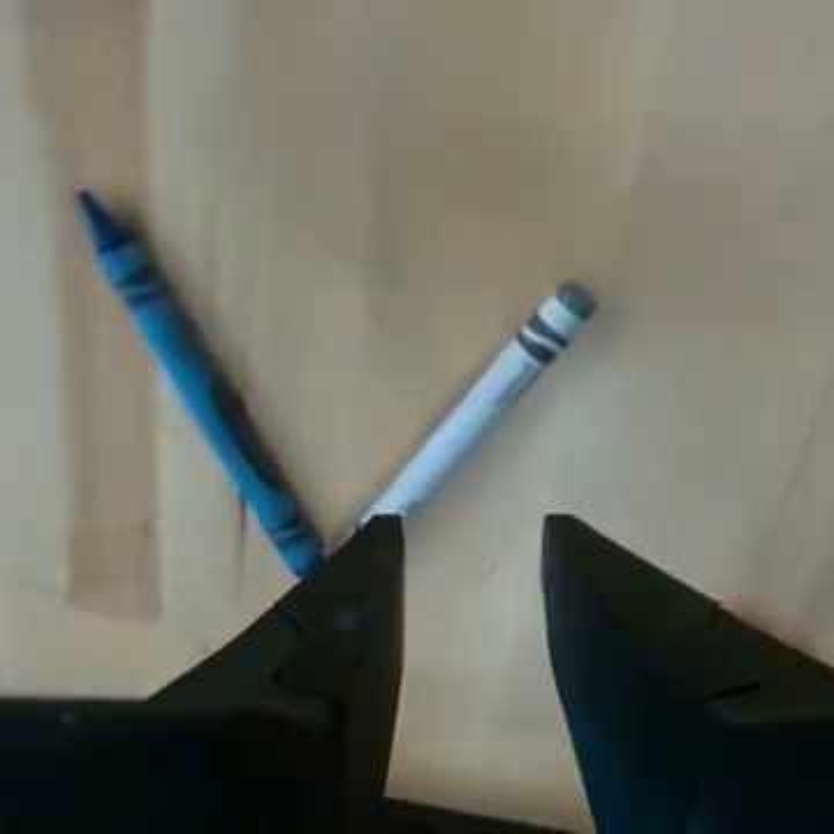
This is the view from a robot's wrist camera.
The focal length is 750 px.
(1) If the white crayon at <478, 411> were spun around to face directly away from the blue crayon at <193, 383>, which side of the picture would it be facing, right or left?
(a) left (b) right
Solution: (b) right
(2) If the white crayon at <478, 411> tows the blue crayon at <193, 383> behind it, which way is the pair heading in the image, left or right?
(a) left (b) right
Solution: (b) right
